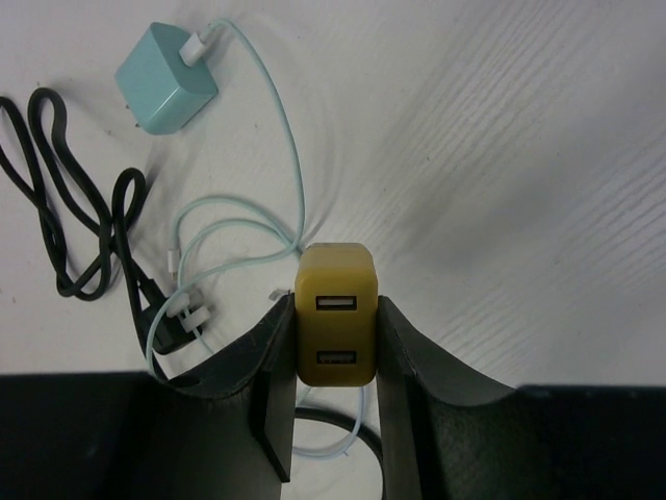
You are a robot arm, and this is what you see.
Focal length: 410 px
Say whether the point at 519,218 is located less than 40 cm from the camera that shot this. yes
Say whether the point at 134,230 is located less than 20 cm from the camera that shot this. no
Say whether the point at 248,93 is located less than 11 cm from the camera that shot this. no
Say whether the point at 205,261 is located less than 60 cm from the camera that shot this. yes
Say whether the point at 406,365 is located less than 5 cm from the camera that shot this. no
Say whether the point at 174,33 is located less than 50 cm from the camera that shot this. yes
